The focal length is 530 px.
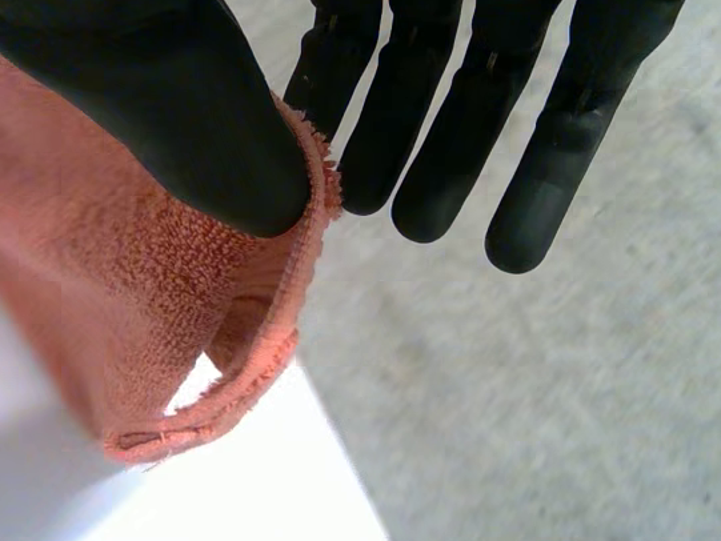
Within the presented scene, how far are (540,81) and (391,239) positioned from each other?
0.851ft

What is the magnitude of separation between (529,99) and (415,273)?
25.2 centimetres

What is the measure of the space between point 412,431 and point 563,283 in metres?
0.27

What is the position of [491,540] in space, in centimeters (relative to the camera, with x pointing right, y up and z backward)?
(16.8, -34.8, -68.4)

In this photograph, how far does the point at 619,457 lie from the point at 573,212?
0.29 meters

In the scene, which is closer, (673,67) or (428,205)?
(428,205)

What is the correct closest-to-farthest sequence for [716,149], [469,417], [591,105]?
[591,105] → [716,149] → [469,417]

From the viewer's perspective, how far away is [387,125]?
141 millimetres

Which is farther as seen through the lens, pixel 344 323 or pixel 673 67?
pixel 344 323

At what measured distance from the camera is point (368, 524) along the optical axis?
27.60 inches

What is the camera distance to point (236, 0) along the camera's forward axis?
0.72 meters

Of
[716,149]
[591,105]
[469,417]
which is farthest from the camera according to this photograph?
[469,417]

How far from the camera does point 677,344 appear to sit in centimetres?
59.1

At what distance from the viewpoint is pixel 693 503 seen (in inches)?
23.72

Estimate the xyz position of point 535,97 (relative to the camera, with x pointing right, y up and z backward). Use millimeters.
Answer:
(205, 202, -610)

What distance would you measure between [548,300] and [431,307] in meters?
0.14

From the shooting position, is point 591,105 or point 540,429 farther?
point 540,429

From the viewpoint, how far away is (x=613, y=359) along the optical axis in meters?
0.61

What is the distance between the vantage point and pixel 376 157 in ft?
0.46

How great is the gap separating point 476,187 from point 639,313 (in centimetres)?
23.6

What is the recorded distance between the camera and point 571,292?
621 millimetres

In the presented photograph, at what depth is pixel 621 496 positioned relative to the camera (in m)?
0.63

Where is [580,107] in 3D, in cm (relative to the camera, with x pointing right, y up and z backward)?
(5.2, 3.9, -12.4)
